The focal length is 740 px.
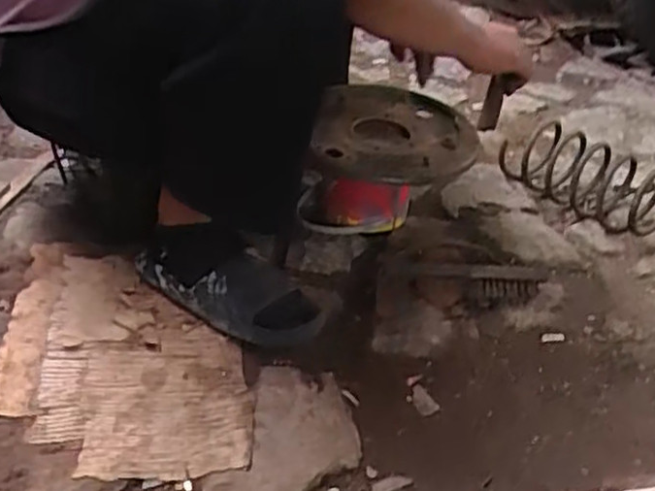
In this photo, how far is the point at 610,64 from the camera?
176.1cm

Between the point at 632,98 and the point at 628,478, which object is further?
the point at 632,98

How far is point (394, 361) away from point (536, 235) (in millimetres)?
366

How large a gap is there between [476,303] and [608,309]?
0.641 feet

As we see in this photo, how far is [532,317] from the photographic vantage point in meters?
1.043

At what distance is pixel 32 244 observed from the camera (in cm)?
107.0

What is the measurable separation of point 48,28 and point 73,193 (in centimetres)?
43.0

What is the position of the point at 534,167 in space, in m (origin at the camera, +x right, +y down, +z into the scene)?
(0.372, -0.141, 1.324)

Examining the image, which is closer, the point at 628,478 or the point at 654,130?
the point at 628,478

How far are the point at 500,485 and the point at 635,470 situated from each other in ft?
0.527

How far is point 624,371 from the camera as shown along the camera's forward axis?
0.972m

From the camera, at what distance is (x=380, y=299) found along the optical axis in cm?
103.6

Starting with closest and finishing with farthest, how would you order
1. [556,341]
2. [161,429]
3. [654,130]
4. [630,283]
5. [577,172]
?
[161,429], [556,341], [630,283], [577,172], [654,130]

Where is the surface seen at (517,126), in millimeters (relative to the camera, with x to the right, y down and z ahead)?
(410, -256, 1584)

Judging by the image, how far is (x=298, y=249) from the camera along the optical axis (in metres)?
1.139

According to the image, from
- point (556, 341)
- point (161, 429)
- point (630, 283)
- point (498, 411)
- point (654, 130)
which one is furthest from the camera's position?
point (654, 130)

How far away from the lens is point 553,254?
116.3 cm

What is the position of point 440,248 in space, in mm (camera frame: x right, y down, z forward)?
(166, 5, 1083)

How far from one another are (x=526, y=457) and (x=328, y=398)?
0.243m

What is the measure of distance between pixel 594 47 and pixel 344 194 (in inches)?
41.61

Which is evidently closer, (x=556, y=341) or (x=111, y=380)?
(x=111, y=380)

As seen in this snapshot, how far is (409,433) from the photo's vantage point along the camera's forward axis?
2.908 feet

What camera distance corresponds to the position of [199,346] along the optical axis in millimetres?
957
